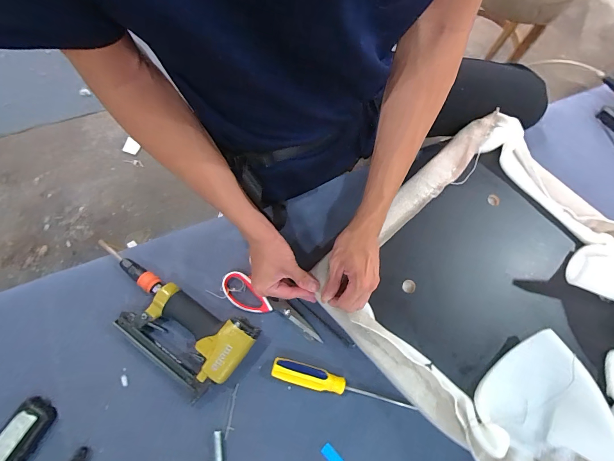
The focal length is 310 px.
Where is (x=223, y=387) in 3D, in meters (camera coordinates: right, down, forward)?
(-0.129, 0.242, 0.471)

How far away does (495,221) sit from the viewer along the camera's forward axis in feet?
1.740

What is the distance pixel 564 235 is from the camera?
0.509m

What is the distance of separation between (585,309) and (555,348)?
0.338ft

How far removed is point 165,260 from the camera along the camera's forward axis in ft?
1.753

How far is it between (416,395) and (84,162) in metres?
1.670

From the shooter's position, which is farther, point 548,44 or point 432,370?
point 548,44

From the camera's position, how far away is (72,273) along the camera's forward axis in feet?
1.753

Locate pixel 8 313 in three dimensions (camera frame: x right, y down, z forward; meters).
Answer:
(-0.490, 0.136, 0.505)

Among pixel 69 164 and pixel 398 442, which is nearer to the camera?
pixel 398 442

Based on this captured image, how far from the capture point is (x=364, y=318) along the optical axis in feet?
1.472

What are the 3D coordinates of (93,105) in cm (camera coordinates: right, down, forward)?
(-103.1, -60.1, 149.6)

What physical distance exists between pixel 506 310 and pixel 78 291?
70.9cm

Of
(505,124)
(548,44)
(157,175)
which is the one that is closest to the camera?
(505,124)

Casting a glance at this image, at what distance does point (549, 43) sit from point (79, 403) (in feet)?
8.990

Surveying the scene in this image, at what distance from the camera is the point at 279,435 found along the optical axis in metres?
0.468

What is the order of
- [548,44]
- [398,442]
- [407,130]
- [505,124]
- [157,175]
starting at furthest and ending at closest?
1. [548,44]
2. [157,175]
3. [505,124]
4. [398,442]
5. [407,130]

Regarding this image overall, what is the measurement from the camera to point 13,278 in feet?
4.292

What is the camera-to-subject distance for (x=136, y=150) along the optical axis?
1.446 m

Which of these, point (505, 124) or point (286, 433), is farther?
point (505, 124)

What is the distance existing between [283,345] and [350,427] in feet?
0.540

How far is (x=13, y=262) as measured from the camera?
1320 millimetres

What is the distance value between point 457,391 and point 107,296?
56.6cm
